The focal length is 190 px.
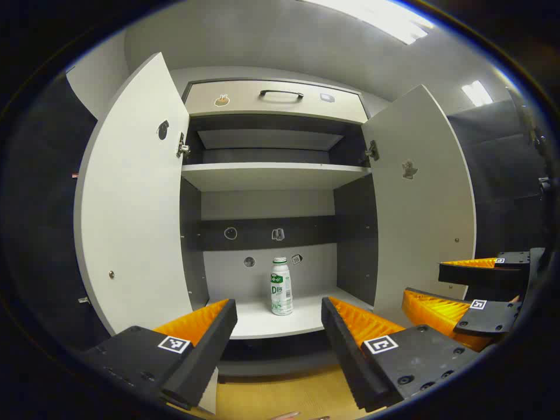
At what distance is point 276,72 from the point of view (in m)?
1.060

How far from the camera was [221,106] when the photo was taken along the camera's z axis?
0.389 meters

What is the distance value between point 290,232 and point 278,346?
1.643 feet

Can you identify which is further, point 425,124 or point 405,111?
point 405,111

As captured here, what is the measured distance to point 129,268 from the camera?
0.152m

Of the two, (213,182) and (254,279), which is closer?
(213,182)

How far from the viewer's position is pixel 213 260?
24.44 inches

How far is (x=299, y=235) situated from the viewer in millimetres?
668

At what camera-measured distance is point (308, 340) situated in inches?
20.98

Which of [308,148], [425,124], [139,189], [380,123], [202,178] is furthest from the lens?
[308,148]

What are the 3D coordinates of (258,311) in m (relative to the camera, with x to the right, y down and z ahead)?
(-0.070, 0.369, 0.516)

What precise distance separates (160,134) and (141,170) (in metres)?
0.094

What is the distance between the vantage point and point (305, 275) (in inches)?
25.91

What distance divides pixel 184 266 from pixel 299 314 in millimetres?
365

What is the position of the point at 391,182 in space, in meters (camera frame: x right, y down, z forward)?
(0.258, -0.074, 0.375)

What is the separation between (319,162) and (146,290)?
0.697m

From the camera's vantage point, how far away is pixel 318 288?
660mm

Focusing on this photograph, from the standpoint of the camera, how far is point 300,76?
3.540 ft

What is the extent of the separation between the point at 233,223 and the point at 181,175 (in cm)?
28.6

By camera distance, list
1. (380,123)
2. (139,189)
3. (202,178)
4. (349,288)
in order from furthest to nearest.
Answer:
(349,288) → (202,178) → (380,123) → (139,189)

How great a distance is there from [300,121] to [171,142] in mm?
334

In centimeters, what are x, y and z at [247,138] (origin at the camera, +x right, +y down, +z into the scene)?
(-10.8, -26.8, 56.8)

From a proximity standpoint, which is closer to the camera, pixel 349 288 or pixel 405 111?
pixel 405 111
